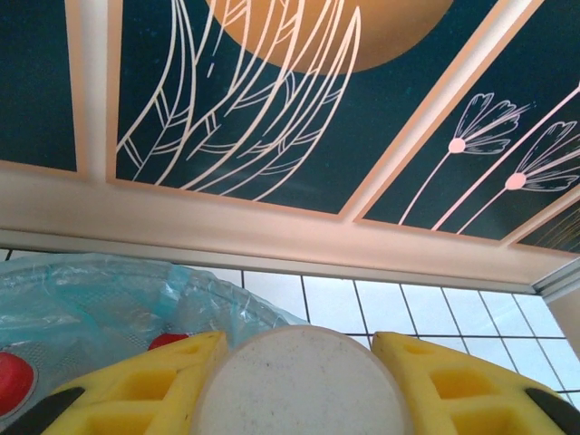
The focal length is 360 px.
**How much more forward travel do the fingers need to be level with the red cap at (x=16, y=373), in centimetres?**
It's 6.4 centimetres.

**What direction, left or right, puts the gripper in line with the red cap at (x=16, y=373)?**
It's left for the red cap at (x=16, y=373).

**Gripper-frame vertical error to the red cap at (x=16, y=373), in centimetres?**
It's 8.6 centimetres down in the gripper's frame.

